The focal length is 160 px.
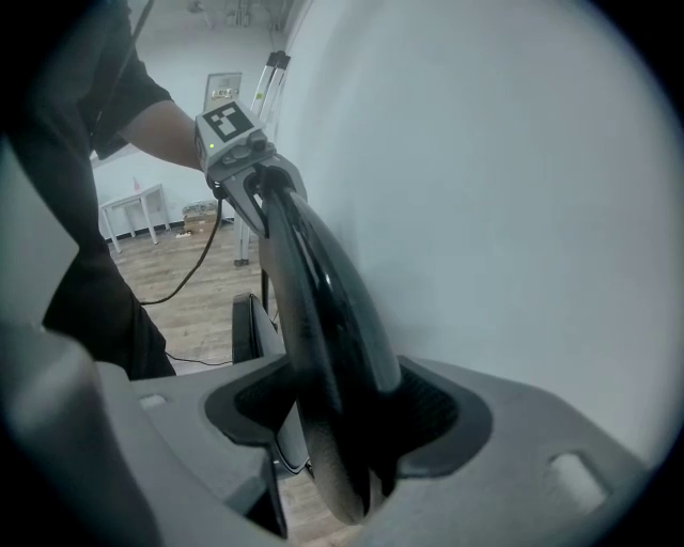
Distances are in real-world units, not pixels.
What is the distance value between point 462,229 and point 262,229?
230mm

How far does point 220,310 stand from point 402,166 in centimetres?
139.6

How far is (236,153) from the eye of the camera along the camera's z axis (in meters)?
0.162

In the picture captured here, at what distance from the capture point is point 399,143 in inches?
5.58

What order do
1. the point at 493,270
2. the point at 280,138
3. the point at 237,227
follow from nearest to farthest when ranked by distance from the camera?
1. the point at 493,270
2. the point at 280,138
3. the point at 237,227

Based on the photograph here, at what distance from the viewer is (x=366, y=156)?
192mm

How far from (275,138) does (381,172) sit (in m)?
1.412

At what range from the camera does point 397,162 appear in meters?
0.151

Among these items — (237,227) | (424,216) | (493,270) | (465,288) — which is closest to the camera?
(493,270)

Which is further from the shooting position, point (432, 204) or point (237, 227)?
point (237, 227)

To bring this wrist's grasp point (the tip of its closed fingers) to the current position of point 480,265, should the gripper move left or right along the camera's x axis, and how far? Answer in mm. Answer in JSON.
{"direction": "right", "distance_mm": 108}

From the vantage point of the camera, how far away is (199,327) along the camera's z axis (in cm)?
88.3

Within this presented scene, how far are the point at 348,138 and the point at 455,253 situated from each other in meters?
0.247

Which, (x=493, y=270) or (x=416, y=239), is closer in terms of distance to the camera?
(x=493, y=270)

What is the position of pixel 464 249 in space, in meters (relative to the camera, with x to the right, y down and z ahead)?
(0.094, -0.021, 0.108)

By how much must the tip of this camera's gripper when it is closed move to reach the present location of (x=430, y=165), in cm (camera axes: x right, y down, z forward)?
(8.5, -15.4, 1.2)

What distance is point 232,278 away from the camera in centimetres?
130.3

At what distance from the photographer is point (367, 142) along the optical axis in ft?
0.605

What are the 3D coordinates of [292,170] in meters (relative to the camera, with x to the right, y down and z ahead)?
(-0.080, -0.162, 0.215)

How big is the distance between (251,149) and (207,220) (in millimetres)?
2463

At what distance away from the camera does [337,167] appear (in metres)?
0.265

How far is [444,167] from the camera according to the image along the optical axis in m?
0.108

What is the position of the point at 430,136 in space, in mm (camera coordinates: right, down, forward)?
(79, -129, 109)

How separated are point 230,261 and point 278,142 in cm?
121.7

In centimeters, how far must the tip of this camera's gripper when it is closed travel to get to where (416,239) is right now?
12.6
